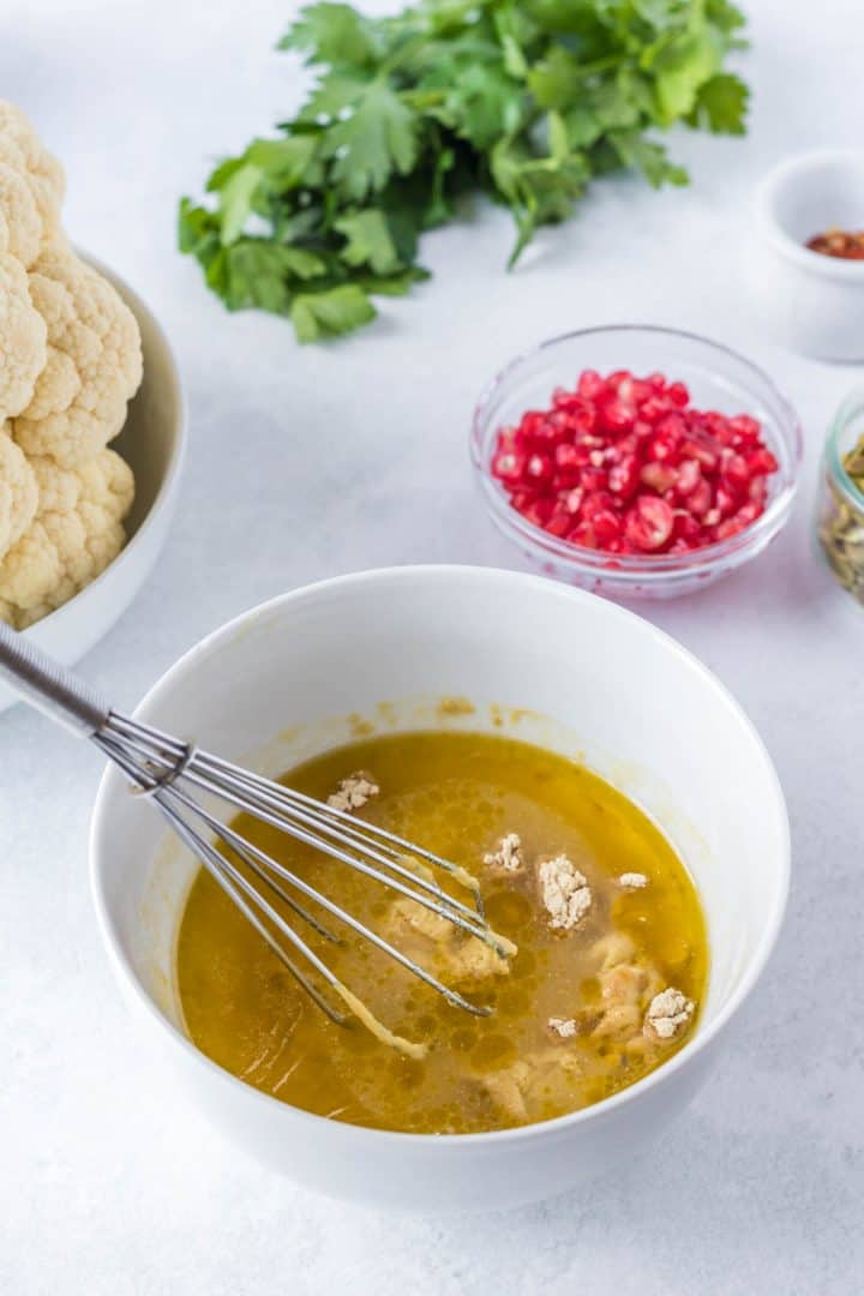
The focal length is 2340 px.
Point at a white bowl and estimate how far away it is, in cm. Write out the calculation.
Location: (412, 670)
Endpoints: (143, 1018), (713, 681)
Span in the image = sqrt((713 - 143)^2 + (1018 - 681)^2) = 662 px
Actual span: about 15.4 cm
Depth = focal length * actual span / span in the image = 2340 * 15.4 / 662 = 54.4 cm
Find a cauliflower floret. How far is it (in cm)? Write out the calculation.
Location: (78, 361)
Endpoints: (76, 466), (81, 261)
Span in the image = sqrt((81 - 76)^2 + (466 - 261)^2) = 205 px
Actual span: about 5.2 cm
Depth = focal length * actual span / span in the image = 2340 * 5.2 / 205 = 59.4 cm
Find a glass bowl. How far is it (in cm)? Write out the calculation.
Location: (705, 391)
Endpoints: (472, 427), (796, 469)
Span in the image = sqrt((796 - 472)^2 + (469 - 427)^2) = 327 px
Actual span: about 9.3 cm
Depth = focal length * actual span / span in the image = 2340 * 9.3 / 327 = 66.6 cm
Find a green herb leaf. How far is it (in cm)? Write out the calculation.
Location: (372, 143)
Endpoints: (345, 196), (395, 94)
Span in the image = sqrt((395 - 345)^2 + (196 - 94)^2) = 114 px
Actual span: about 3.4 cm
Depth = focal length * actual span / span in the image = 2340 * 3.4 / 114 = 69.8 cm
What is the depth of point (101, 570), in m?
0.603
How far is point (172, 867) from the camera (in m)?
0.542
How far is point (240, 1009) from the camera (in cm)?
52.8
